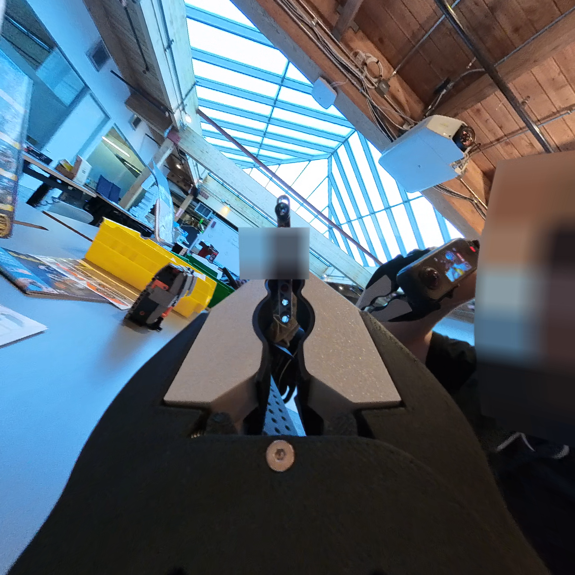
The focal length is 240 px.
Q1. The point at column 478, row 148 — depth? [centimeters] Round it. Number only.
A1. 252

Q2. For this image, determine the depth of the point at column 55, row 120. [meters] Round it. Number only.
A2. 4.52

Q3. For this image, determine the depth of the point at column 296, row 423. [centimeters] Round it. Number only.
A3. 43

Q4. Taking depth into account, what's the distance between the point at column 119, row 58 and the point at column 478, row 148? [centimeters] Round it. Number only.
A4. 652

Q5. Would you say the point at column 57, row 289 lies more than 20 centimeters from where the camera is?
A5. Yes

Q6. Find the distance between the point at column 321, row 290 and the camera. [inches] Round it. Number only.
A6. 4

